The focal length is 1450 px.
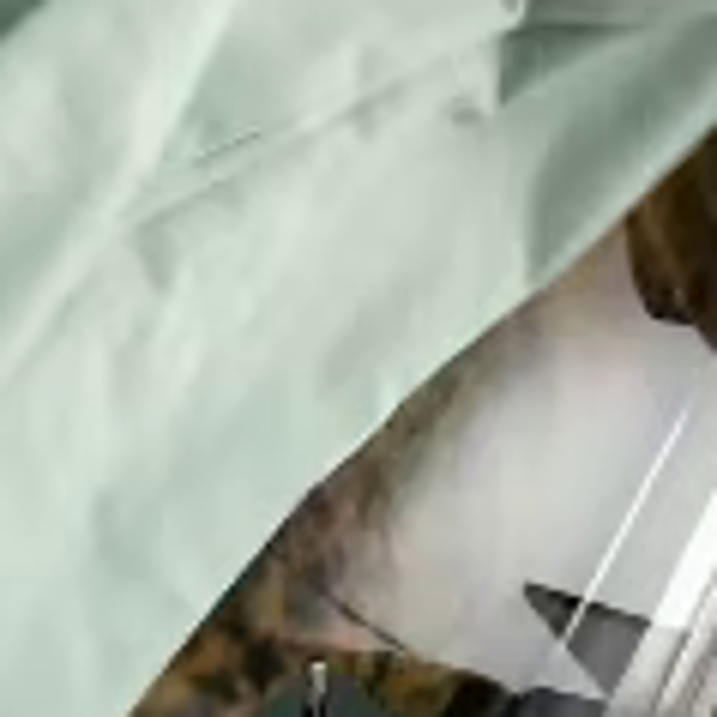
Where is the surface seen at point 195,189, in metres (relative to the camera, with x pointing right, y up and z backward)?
(-0.032, 0.033, -0.292)

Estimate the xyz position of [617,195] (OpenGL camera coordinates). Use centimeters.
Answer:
(8.0, 5.0, -46.0)

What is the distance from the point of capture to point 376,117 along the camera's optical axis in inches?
13.85

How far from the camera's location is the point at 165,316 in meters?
0.289

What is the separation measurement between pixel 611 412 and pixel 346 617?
0.609 feet

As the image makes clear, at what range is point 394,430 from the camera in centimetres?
39.1

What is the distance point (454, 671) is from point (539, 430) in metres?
0.085

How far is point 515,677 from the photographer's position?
0.488 metres

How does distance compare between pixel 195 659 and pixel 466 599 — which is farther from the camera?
pixel 466 599

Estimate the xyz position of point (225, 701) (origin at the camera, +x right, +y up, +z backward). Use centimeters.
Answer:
(-3.1, -8.0, -33.0)

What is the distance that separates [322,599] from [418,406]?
0.065 meters

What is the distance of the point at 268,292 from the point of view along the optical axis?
1.049 ft

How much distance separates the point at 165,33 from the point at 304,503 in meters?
0.124

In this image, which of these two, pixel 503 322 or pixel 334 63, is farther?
pixel 503 322

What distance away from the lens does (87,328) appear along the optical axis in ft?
0.885

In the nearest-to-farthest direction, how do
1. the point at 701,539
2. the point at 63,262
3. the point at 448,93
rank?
the point at 63,262 → the point at 448,93 → the point at 701,539

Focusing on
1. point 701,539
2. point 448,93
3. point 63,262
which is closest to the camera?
point 63,262

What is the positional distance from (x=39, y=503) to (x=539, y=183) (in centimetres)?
22.0

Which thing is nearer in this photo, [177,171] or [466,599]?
[177,171]

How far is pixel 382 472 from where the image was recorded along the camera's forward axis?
0.387 m

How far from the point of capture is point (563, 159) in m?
0.442

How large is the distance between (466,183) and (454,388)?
60mm

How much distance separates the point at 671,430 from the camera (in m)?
0.590
